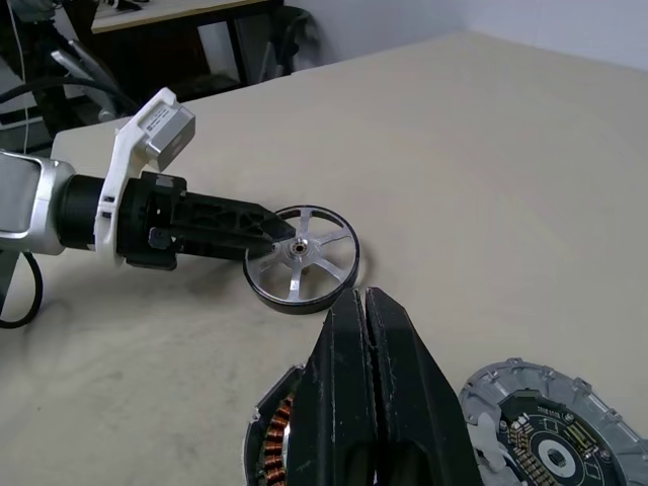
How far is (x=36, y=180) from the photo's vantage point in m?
0.213

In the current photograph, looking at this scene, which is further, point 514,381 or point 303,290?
point 303,290

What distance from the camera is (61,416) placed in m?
0.215

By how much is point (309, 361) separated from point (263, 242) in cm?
17.3

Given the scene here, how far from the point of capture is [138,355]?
0.795 feet

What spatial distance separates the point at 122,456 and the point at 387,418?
187 millimetres

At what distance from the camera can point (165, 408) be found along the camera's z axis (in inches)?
8.36

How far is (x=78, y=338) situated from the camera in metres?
0.258

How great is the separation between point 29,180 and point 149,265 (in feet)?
0.249

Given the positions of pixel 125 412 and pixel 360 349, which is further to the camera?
pixel 125 412

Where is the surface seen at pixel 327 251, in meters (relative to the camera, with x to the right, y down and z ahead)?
(0.006, 0.007, 0.275)

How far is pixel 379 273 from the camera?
0.268 meters

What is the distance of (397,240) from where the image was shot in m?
0.293

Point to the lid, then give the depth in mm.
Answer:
(543, 425), 163 mm

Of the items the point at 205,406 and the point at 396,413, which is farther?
the point at 205,406

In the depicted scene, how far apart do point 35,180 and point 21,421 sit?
132 mm

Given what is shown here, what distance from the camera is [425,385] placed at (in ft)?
0.222

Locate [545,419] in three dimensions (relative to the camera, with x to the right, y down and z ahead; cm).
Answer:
(9.5, 7.5, 16.5)
